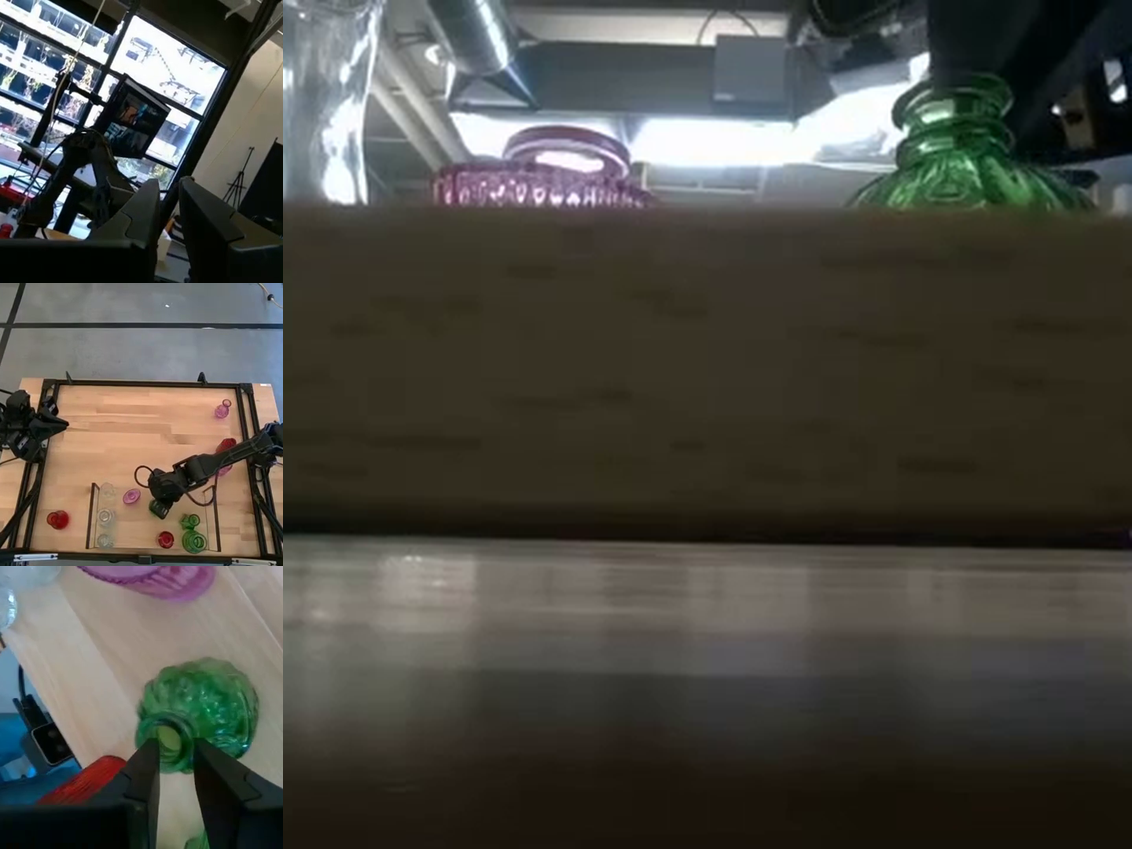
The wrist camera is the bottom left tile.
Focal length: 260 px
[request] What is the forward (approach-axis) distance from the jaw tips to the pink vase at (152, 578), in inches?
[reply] That'd be 1.5 in.
